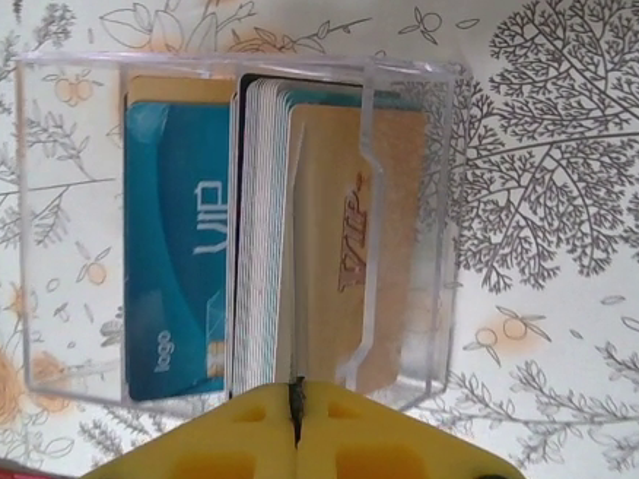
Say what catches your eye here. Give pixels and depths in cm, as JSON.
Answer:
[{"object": "credit cards", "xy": [263, 225], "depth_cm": 13.9}]

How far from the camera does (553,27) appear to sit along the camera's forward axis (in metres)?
0.160

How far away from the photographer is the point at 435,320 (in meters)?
0.189

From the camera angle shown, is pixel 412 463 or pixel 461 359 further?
pixel 461 359

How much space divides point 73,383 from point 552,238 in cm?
20.9

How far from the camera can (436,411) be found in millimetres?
195

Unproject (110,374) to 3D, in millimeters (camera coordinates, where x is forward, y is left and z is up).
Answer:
(246, 91, -58)

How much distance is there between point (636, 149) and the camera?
0.522 feet

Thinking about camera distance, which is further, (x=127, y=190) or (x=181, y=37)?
(x=181, y=37)

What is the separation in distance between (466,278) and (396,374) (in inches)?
1.58

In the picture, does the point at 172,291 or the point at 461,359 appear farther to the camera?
the point at 461,359

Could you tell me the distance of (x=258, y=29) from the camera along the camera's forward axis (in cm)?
19.3

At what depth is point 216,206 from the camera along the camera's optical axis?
0.159 metres

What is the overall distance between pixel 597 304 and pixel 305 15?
12.7 centimetres

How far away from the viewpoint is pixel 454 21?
17.0 centimetres

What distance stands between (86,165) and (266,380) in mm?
137

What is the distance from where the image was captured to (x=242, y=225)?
0.142 metres

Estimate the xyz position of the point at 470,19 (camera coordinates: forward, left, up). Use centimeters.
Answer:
(16.8, -4.5, 6.6)
